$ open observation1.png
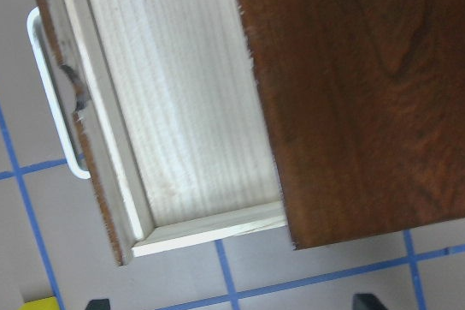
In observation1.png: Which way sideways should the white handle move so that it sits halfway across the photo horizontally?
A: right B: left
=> A
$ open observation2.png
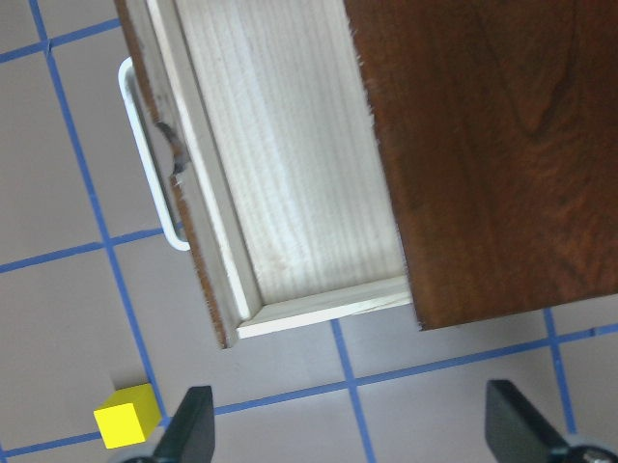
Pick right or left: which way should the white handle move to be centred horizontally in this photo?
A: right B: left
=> A
